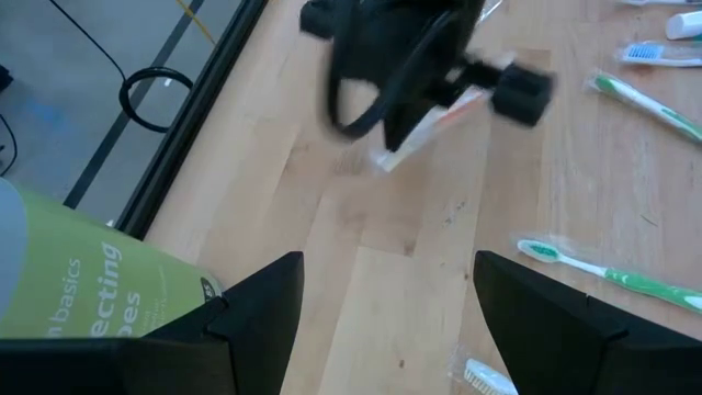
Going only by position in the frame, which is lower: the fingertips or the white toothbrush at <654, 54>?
the fingertips
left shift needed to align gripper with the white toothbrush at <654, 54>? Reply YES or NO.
NO
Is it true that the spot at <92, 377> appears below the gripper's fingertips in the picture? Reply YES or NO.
YES
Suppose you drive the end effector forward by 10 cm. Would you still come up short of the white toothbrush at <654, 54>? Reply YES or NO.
YES
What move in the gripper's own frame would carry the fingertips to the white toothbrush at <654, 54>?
right by 27.5 cm / up by 7.3 cm / forward by 26.7 cm
